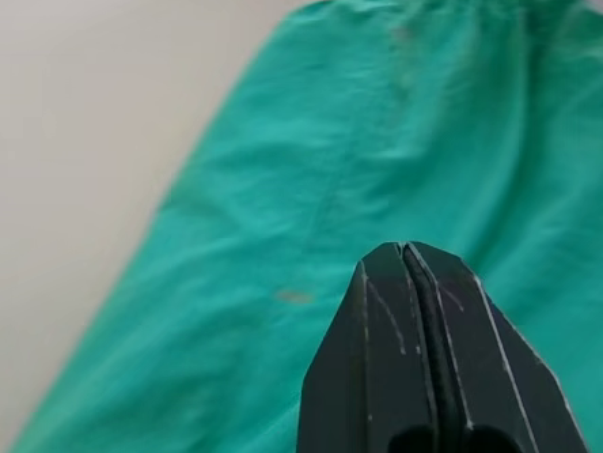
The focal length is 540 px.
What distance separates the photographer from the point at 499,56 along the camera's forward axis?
10.06 inches

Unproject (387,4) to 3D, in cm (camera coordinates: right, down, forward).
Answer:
(4.8, -12.2, 28.9)

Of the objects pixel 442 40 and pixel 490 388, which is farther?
pixel 442 40

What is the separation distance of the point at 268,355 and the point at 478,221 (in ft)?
0.294

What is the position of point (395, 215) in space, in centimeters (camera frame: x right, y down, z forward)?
(3.6, -0.4, 20.2)

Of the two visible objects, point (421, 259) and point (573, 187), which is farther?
point (573, 187)

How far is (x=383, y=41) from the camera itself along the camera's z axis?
10.55 inches

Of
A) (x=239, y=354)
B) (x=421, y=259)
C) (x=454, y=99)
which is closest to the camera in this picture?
(x=421, y=259)

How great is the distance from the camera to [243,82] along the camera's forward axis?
260 millimetres

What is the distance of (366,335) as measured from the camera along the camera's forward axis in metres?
0.067

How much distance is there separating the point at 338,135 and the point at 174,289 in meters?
0.093

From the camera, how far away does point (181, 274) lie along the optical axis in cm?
18.5

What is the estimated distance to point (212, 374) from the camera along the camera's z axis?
0.530 feet

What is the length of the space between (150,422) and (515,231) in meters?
0.137

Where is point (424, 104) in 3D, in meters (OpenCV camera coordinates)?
(0.055, -0.055, 0.236)

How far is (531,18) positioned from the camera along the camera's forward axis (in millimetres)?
272

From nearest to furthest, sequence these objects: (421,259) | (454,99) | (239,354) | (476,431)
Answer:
(476,431), (421,259), (239,354), (454,99)

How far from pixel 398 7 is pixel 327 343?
26.1 cm

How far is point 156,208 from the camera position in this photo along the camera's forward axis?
0.227m

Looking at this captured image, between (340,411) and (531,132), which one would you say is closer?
(340,411)

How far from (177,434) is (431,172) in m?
0.133

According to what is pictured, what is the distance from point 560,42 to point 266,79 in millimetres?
150

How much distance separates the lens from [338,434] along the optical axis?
0.194 feet
